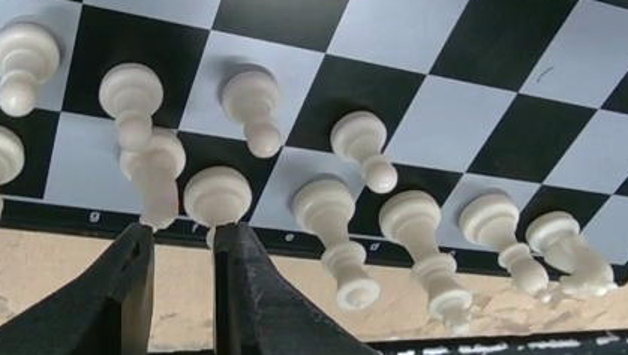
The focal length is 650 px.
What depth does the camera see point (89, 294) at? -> ~96 mm.
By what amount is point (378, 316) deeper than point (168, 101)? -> ~121 mm.
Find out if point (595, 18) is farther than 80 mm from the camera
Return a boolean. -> True
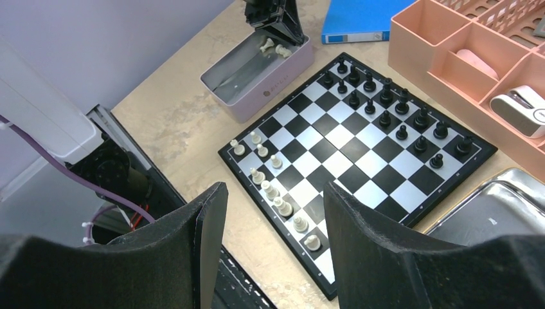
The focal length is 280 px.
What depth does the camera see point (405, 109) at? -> ~398 mm.
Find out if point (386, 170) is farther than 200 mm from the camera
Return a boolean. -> True
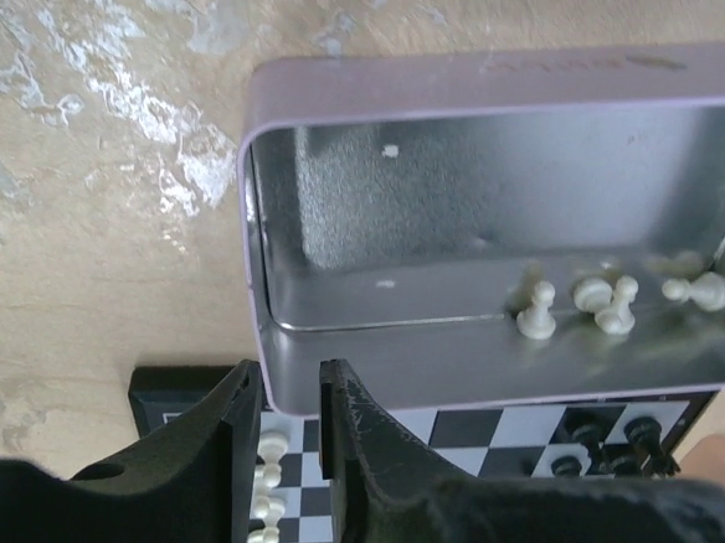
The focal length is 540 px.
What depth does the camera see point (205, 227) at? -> ~197 mm.
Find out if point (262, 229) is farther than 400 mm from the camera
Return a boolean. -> False
